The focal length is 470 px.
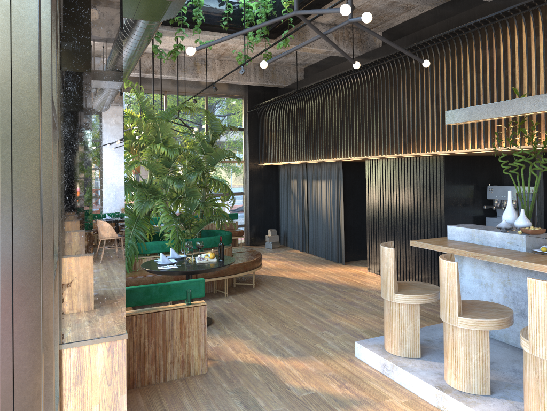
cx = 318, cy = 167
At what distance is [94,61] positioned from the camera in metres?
3.02

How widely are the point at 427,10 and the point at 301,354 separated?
5740 millimetres

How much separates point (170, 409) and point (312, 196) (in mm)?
6950

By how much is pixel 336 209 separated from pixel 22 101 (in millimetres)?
8446

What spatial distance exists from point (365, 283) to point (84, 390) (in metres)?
5.27

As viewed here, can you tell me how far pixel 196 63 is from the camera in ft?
35.1

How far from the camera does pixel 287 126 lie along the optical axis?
10524mm

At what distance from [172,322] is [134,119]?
12.9 ft

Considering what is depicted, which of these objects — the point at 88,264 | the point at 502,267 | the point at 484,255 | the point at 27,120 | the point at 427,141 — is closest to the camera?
the point at 27,120

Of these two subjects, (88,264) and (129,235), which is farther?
(129,235)

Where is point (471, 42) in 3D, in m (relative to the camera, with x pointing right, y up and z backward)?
(1.84, 1.51, -5.72)

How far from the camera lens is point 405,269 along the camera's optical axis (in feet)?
25.1

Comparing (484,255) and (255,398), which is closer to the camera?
(255,398)

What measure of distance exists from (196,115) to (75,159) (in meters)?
8.79

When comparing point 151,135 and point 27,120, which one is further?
point 151,135

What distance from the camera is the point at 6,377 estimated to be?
99cm

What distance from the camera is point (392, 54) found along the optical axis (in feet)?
22.4

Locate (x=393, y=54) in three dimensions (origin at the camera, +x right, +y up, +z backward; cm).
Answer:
(107, 162, -680)

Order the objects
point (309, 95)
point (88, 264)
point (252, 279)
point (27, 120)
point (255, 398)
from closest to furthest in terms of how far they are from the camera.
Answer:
point (27, 120)
point (88, 264)
point (255, 398)
point (252, 279)
point (309, 95)

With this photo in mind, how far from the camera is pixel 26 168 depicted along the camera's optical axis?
113cm

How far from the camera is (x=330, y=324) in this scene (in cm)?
566

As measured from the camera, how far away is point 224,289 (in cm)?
747

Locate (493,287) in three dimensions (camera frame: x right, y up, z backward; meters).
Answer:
(1.72, -1.18, -4.66)
